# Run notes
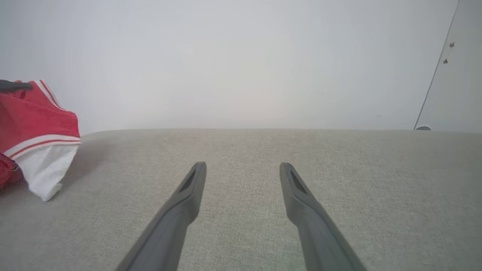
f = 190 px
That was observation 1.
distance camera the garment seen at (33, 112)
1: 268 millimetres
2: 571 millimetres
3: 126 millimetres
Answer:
1
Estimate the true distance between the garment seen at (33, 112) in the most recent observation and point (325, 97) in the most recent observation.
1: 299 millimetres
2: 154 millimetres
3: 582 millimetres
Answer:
3
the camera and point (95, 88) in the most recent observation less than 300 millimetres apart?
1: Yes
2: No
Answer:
2
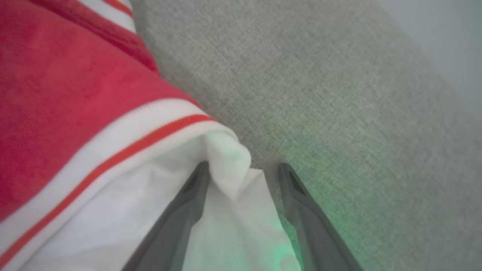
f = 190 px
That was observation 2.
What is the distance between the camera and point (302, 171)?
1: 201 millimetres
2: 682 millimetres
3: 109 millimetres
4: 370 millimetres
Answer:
3
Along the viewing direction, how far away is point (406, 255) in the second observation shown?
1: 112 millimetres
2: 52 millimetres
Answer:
1
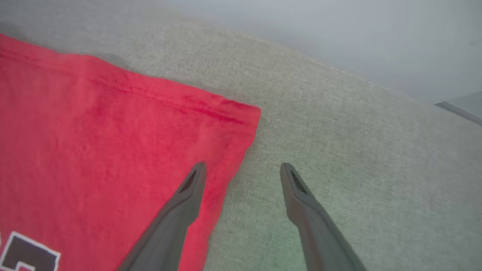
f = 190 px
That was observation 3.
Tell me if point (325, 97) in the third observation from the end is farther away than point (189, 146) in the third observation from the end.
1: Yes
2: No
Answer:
1
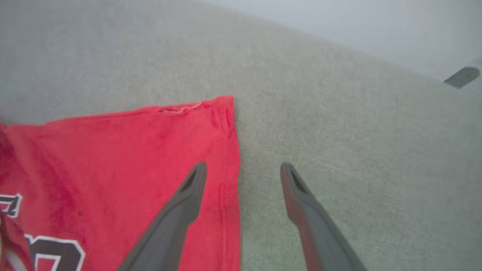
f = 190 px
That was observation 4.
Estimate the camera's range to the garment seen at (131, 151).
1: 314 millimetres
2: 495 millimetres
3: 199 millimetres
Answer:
3
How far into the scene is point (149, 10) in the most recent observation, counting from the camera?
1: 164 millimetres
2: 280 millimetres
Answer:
2
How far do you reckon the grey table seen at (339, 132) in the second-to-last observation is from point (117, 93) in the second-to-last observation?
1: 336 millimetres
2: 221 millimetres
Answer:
2
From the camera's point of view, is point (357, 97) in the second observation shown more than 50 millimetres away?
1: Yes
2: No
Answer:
1
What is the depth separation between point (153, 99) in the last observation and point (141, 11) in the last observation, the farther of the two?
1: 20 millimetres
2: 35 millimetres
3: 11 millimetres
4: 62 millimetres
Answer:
4
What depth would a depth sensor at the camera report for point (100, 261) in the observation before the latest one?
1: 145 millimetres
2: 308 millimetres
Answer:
1
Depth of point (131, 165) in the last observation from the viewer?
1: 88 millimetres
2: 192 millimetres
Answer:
2
